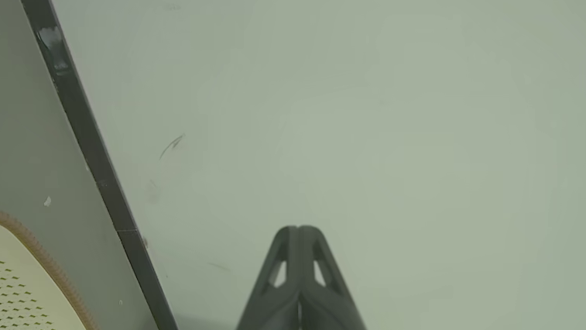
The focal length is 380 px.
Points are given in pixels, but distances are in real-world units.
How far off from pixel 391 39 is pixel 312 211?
11.79 inches

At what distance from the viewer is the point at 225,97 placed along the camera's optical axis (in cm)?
59.5

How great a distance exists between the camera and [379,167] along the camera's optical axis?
598 mm

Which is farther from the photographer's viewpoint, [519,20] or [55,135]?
[55,135]

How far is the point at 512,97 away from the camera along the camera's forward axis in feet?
1.711

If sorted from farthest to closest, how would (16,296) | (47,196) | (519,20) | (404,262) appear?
(404,262), (47,196), (519,20), (16,296)

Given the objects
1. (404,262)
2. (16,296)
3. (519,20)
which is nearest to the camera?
(16,296)

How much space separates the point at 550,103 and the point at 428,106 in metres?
0.166

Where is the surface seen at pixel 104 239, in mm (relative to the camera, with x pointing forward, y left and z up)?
(685, 338, -135)

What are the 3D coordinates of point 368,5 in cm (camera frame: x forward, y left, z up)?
(50.9, -10.2, 21.2)

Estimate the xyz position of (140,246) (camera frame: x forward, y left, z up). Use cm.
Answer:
(74.6, 29.8, -16.1)

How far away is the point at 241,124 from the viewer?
1.997ft

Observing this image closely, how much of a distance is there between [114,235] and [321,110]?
1.506 feet

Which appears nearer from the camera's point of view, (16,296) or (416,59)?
(16,296)

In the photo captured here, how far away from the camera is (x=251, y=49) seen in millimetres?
558

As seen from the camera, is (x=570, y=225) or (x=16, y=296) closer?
(x=16, y=296)

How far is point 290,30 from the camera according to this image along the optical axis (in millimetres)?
537

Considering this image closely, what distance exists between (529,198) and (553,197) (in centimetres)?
3.5

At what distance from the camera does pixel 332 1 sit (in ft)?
1.685

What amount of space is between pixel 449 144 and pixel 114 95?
0.534 m

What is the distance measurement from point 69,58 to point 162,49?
0.159 meters

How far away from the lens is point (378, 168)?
59.9cm

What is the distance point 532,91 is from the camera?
0.512 meters
